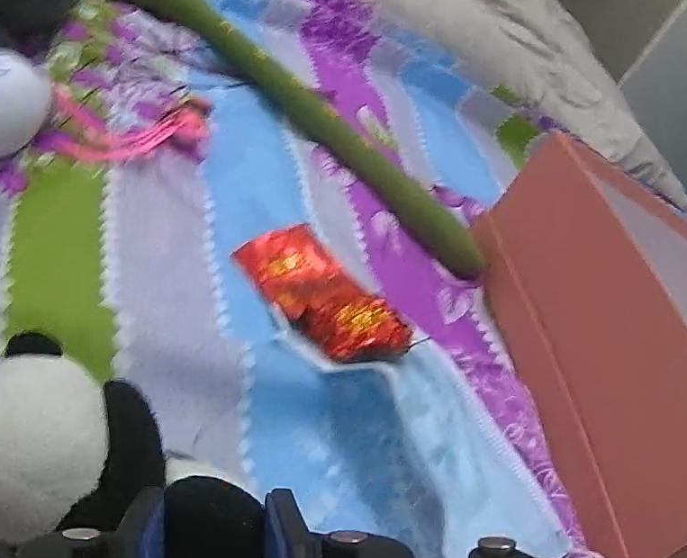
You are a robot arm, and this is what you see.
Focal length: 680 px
Prompt: What's the distance from my viewpoint to the surface at (414, 315)?
Response: Around 431 millimetres.

Prompt: Give me the depth of the surface at (444, 164).
Response: I'd say 614 millimetres.

Prompt: Estimate depth: the surface at (108, 96).
Response: 403 millimetres.

Prompt: How far is the surface at (636, 174) to the surface at (318, 396)?
Response: They're about 856 millimetres apart.

Prompt: Give the depth of the surface at (318, 396) relative to the camera.
Response: The depth is 305 millimetres.

Prompt: Depth of the surface at (636, 174) minus depth of the surface at (682, 421)?
Response: Close to 671 millimetres.

Prompt: Estimate the real-world distance between the surface at (48, 136) and the surface at (414, 315).
Response: That's roughly 247 millimetres.

Prompt: Is the surface at (48, 136) less than 200 millimetres out from the lens? Reply YES or NO.
Response: NO.

